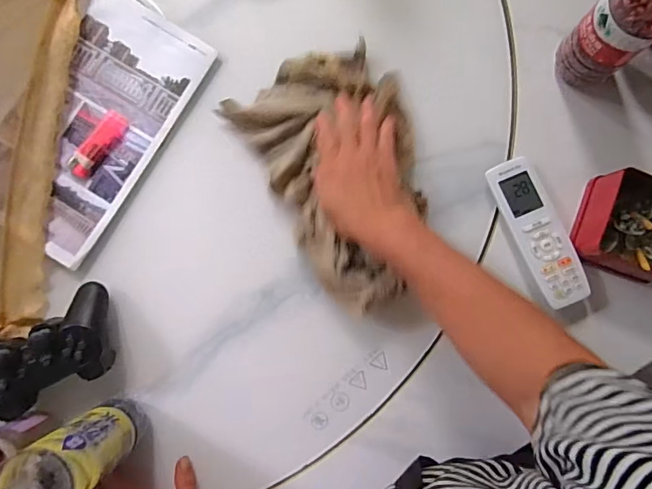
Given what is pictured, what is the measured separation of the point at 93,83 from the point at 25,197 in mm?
144

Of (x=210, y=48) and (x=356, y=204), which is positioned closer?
(x=356, y=204)

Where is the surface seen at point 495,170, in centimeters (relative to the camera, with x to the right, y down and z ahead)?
(18.3, -8.0, 47.7)

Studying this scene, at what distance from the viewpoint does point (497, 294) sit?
1.176 feet

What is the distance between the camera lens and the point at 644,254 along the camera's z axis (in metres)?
0.464

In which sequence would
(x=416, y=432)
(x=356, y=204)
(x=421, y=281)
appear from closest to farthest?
(x=421, y=281) < (x=356, y=204) < (x=416, y=432)

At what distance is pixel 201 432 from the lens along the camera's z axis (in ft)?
1.642

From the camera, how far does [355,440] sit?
488 millimetres

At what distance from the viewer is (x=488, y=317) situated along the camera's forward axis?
36.1 cm

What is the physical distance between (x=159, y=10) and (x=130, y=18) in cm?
3.4

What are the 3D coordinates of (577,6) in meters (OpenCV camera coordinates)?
(0.295, -0.279, 0.508)

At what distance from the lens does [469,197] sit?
496 mm

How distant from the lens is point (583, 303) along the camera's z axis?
18.67 inches

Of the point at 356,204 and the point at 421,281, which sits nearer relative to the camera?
the point at 421,281

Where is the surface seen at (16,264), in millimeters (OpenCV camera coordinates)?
(-329, 21, 512)

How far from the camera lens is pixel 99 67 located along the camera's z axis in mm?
522

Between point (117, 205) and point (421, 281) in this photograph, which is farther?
point (117, 205)

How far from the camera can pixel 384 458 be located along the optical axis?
0.481 metres

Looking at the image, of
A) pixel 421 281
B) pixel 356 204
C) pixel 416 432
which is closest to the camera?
pixel 421 281

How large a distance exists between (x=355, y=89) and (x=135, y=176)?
0.259 meters

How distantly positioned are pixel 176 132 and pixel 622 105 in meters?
0.505

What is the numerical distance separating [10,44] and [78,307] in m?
0.315

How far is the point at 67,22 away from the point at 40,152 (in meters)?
0.149
